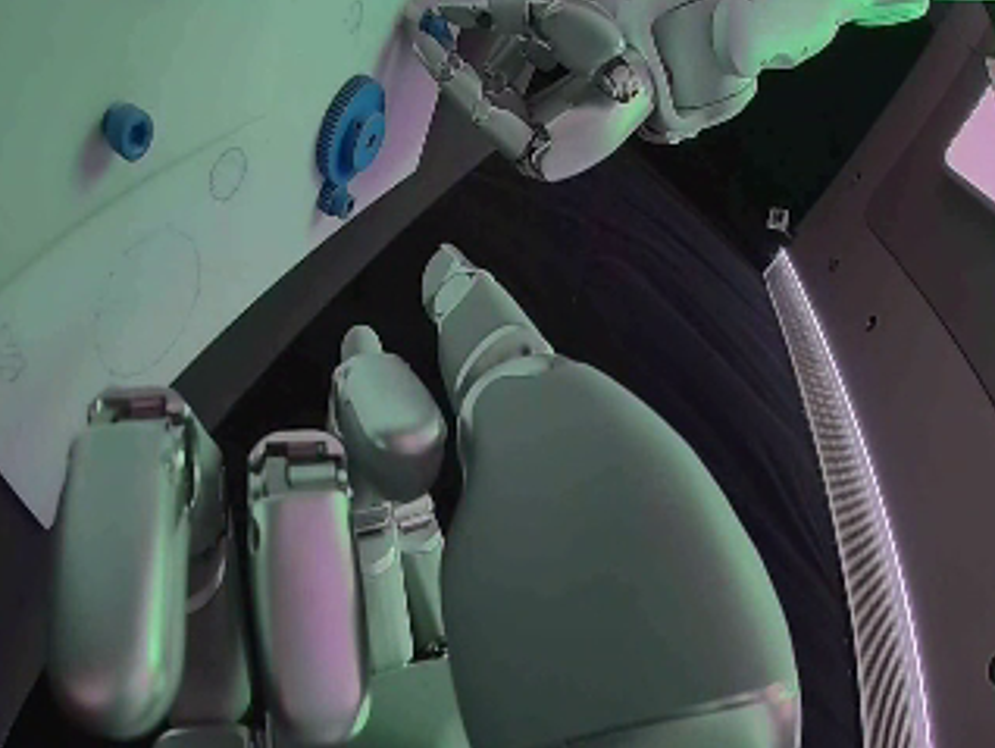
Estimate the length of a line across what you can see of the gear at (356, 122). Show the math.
True span ≈ 6.2 cm
Opposite edges: (326, 183), (377, 82)
Span in pixels = √((377 − 326)² + (183 − 82)²) = 113 px
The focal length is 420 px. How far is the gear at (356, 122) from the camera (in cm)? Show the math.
Distance = focal length × true span ÷ span in pixels = 420 × 6.2 ÷ 113 = 23.0 cm
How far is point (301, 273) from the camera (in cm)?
31.0
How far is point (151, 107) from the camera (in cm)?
11.1
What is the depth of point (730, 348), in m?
1.622
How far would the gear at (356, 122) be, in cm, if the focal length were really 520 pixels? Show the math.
Distance = focal length × true span ÷ span in pixels = 520 × 6.2 ÷ 113 = 28.5 cm
